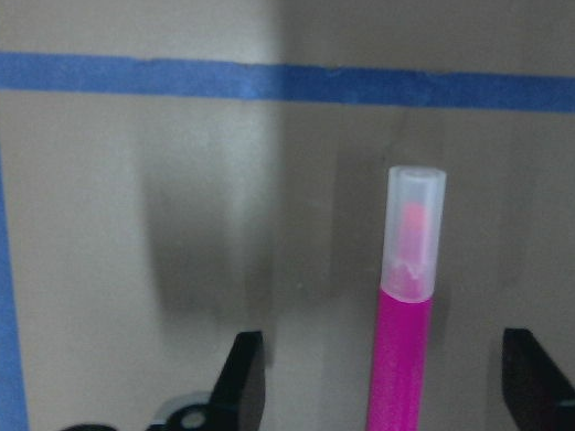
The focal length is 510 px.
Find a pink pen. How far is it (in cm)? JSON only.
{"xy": [416, 187], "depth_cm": 14.4}
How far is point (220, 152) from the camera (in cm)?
14.4
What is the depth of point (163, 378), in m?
0.160
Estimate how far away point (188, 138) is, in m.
0.143
